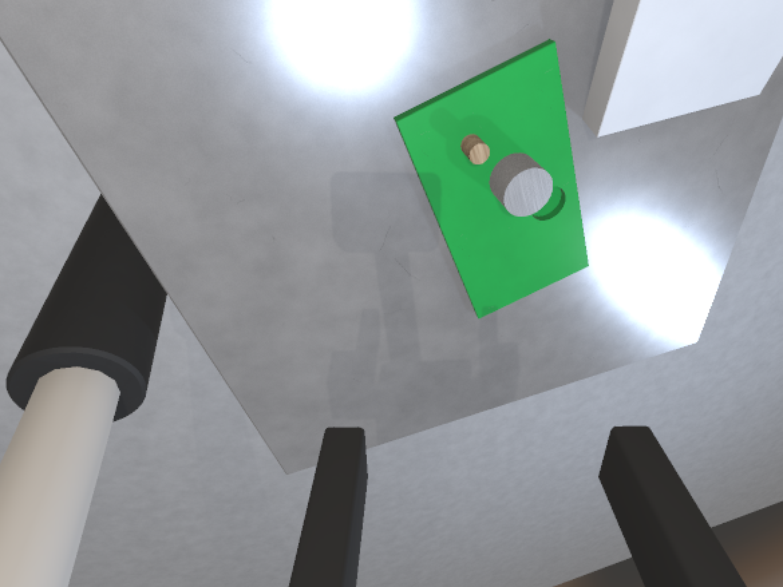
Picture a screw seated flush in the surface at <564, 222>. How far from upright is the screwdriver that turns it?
0°
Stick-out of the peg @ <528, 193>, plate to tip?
2.7 cm
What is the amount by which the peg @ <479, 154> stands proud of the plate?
1.8 cm
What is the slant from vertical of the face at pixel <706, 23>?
74°
